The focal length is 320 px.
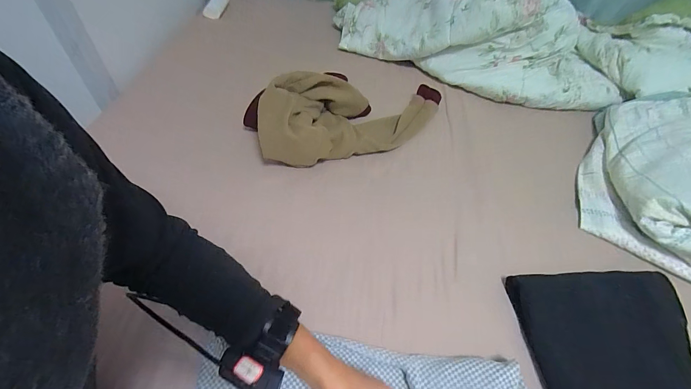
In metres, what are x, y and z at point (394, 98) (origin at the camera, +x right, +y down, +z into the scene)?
(0.169, -0.331, 1.097)

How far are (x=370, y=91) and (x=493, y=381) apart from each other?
3.098 feet

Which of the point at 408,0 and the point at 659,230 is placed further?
the point at 408,0

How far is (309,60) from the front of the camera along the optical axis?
115.7cm

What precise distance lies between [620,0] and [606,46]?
0.488 metres

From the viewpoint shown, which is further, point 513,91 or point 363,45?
point 363,45

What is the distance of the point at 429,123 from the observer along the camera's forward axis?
80.3cm

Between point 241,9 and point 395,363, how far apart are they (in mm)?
1310

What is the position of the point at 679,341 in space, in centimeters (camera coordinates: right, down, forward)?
(51.7, 22.8, 49.3)

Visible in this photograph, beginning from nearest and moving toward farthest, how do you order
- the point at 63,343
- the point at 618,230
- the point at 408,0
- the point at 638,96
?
the point at 63,343 → the point at 618,230 → the point at 638,96 → the point at 408,0

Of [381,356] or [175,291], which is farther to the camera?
[381,356]

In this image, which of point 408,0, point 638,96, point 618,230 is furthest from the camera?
point 408,0

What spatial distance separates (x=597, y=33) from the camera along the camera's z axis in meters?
0.906

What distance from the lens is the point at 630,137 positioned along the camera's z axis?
0.730 meters

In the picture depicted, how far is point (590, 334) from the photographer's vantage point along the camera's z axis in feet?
1.638

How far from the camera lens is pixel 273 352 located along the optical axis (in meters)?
0.359

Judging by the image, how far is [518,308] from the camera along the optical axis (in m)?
0.527

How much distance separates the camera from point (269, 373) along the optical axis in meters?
0.340

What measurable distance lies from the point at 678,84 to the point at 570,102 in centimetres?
22.7

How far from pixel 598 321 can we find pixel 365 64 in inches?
35.96

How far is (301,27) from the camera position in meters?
1.171

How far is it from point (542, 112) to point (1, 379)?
3.475ft

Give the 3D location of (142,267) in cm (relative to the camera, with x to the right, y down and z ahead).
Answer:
(-22.1, 7.9, 34.6)
